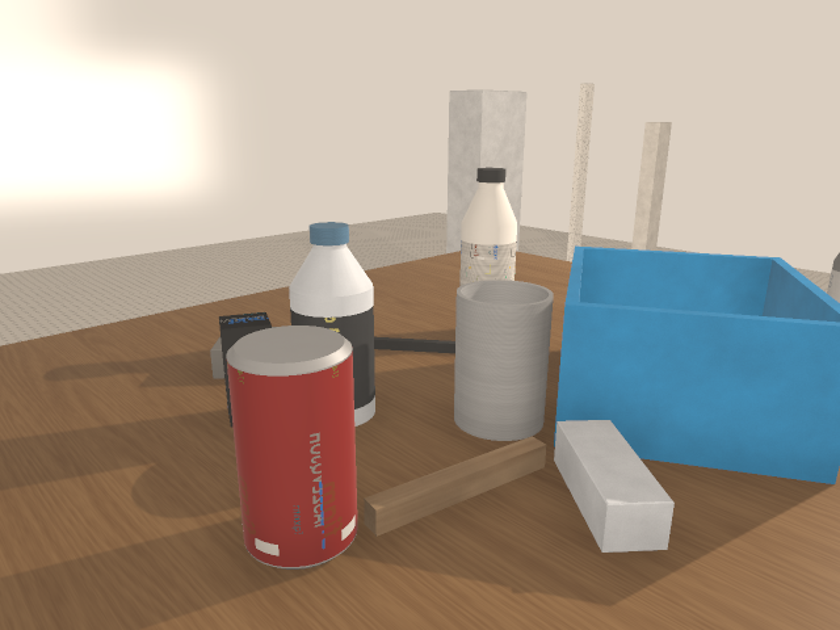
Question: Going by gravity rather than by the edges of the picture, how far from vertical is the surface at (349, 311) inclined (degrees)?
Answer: 0 degrees

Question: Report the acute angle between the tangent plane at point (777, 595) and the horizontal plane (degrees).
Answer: 0 degrees

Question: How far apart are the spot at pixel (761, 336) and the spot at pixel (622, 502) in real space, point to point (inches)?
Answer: 6.1 inches

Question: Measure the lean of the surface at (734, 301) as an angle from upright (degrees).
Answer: 0 degrees

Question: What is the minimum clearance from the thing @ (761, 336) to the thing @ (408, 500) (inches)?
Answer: 1.0 inches

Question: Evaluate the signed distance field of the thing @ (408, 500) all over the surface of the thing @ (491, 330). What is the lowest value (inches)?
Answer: 1.1 inches

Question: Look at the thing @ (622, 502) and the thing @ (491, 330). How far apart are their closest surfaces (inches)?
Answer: 1.4 inches

